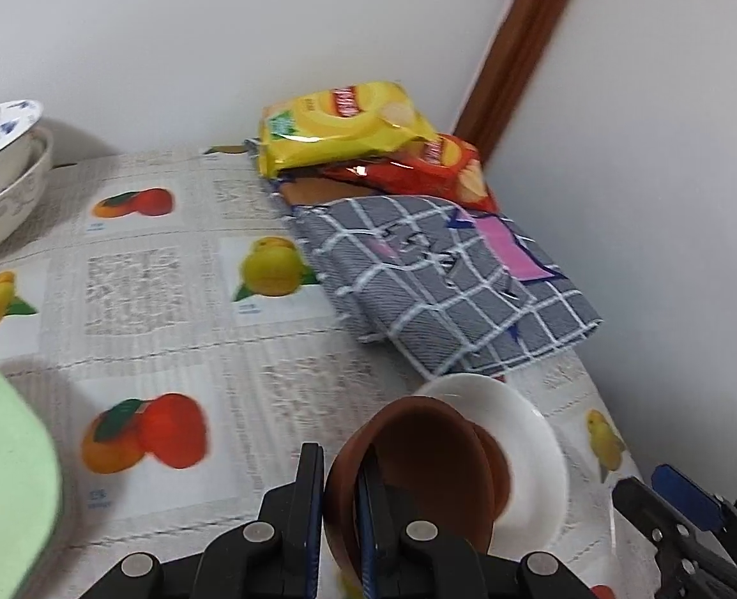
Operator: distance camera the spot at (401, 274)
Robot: approx. 12.2 inches
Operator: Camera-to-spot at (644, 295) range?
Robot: approx. 16.5 inches
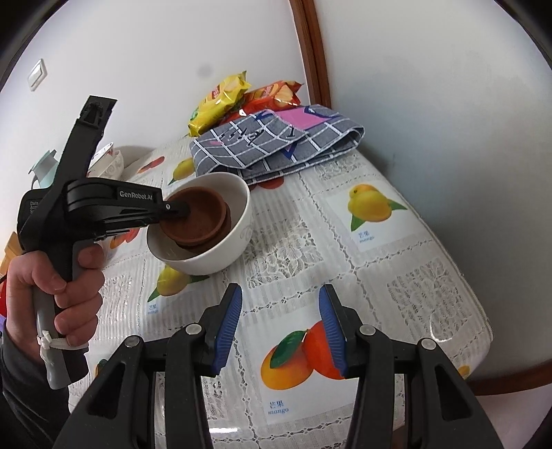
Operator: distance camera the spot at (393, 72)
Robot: approx. 10.2 inches
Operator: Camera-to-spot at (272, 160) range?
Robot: approx. 11.7 inches
